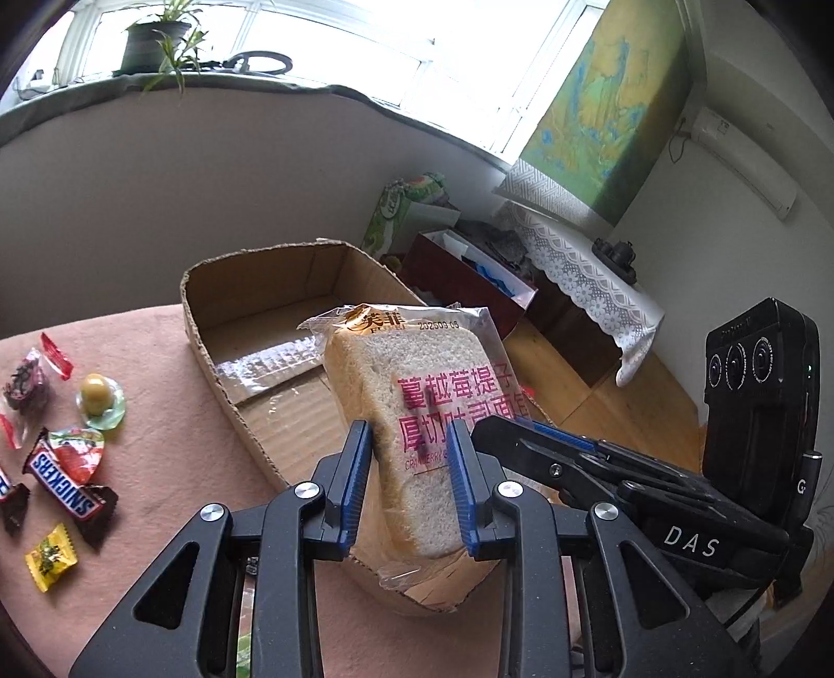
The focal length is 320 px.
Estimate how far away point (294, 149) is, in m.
0.555
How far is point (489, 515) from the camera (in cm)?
7.4
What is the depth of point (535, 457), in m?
0.110
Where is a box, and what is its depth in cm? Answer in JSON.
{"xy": [432, 267], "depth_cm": 74.0}
